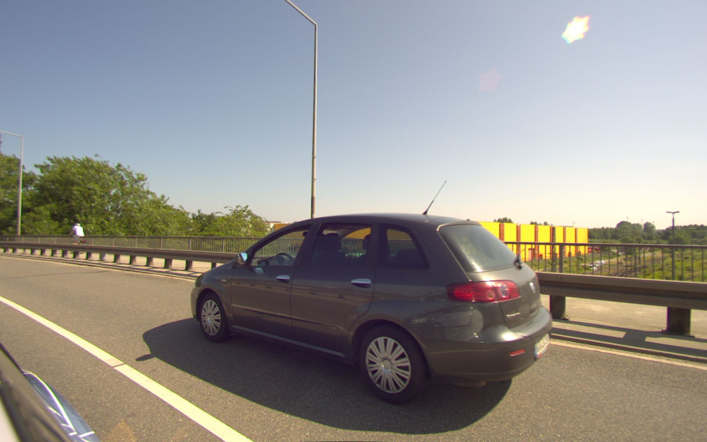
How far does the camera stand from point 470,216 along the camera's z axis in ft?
9.38

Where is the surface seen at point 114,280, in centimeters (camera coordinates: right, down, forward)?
(-682, 174, 1072)

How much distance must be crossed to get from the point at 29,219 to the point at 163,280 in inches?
1052

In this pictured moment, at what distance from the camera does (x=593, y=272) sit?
7.19 ft

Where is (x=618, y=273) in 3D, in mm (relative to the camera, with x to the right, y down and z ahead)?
(1602, 307, 2174)

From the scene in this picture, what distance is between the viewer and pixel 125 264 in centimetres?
1464

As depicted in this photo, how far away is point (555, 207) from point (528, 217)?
24cm

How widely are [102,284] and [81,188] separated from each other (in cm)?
3352

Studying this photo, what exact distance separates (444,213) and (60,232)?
3544cm

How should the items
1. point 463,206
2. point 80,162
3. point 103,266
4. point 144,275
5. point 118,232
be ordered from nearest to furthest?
point 463,206 < point 144,275 < point 103,266 < point 118,232 < point 80,162

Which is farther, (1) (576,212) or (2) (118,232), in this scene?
(2) (118,232)

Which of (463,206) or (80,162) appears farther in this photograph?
(80,162)

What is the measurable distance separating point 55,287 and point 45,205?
29.2 meters

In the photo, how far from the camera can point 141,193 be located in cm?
3539

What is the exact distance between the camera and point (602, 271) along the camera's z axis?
2239mm

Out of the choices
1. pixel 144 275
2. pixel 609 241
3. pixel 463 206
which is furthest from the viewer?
pixel 144 275

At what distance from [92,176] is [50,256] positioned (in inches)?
612

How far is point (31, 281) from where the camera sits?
423 inches

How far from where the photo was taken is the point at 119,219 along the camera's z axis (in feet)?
120

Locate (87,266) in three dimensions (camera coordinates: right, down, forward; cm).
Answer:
(-1031, 181, 1454)

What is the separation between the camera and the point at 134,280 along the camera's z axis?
10884mm

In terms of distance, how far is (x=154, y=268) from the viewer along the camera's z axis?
13.0m

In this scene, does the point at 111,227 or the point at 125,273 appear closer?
the point at 125,273
